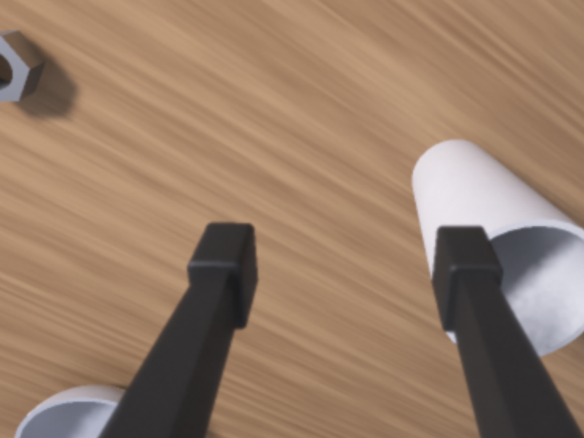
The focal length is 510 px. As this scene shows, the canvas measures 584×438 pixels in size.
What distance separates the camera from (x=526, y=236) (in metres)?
0.253

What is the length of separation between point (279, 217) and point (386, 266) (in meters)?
0.078

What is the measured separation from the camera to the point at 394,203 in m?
0.306

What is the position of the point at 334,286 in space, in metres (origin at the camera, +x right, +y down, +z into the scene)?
(0.029, 0.044, 0.338)

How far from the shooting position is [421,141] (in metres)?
0.285

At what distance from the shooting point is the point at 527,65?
0.854 feet

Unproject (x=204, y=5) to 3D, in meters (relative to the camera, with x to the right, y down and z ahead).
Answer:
(-0.044, -0.108, 0.252)

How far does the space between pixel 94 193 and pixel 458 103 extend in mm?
216

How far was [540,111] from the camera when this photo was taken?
0.896 feet

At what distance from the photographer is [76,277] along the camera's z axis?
33.7 centimetres

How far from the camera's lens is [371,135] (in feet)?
0.931

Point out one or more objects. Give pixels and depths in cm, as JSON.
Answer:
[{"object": "bowl", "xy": [64, 432], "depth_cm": 39.6}, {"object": "cup", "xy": [532, 258], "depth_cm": 24.5}]

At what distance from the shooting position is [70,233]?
12.65 inches
